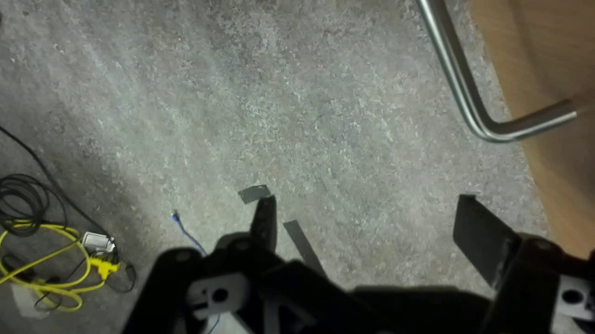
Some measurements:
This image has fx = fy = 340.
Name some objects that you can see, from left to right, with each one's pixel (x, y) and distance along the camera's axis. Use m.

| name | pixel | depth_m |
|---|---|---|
| black cable | [11, 262] | 1.404 |
| black cable | [36, 195] | 1.212 |
| black cable | [129, 270] | 1.321 |
| black tape strip | [249, 195] | 1.086 |
| black tape strip | [294, 230] | 1.123 |

